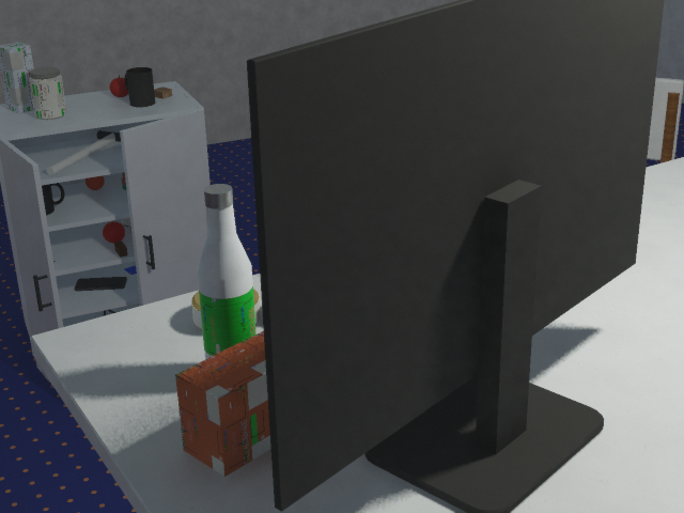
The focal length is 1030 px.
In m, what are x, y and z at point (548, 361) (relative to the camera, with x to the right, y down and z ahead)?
(0.241, 0.123, 1.207)

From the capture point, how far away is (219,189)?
3.596ft

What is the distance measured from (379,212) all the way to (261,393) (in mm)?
290

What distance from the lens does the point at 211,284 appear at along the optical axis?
1116 millimetres

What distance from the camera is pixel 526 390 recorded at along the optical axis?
104.2cm

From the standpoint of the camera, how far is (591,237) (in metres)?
1.120

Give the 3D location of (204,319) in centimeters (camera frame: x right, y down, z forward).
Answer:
(-15.2, 6.9, 114.4)

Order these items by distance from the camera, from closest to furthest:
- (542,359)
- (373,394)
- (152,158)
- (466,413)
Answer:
1. (373,394)
2. (466,413)
3. (542,359)
4. (152,158)

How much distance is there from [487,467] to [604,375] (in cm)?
23.8

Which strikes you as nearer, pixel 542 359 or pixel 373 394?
pixel 373 394

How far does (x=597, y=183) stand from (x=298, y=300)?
45.6 cm

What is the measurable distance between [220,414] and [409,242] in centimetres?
27.1

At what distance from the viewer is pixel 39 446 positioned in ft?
8.835

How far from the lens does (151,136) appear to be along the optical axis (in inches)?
111.61

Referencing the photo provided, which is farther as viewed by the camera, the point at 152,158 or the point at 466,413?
the point at 152,158

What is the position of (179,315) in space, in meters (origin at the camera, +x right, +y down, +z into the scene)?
(-0.210, 0.076, 1.330)

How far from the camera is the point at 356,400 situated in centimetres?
86.8

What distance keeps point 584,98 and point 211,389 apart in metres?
0.464

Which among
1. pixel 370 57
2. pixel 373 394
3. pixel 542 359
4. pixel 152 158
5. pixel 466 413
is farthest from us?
pixel 152 158

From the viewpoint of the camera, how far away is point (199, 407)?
3.324 feet

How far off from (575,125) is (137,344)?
23.18 inches

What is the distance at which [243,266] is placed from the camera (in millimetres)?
1121
